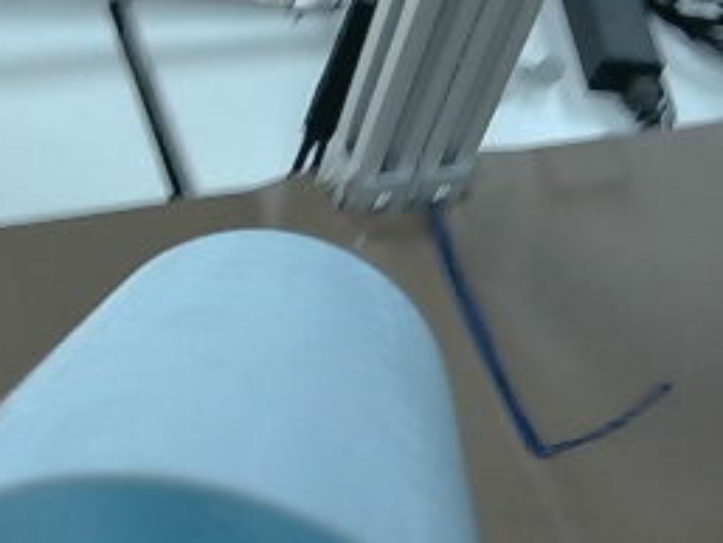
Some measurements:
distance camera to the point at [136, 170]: 27 in
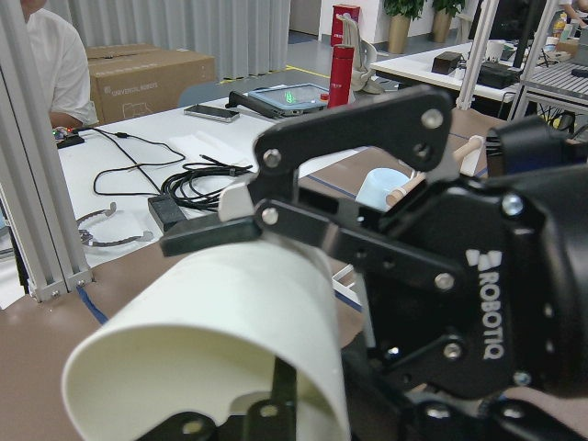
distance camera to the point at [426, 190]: 5 in
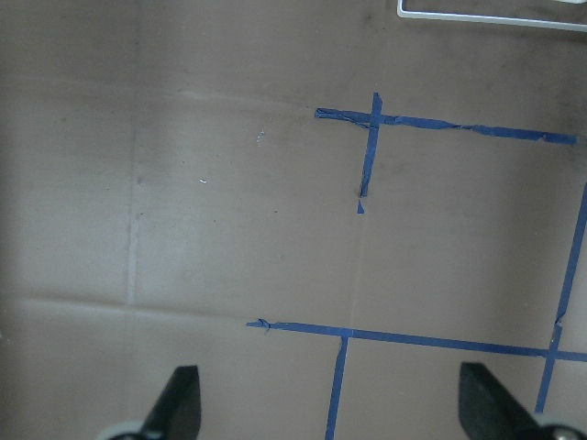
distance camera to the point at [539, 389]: 20 in
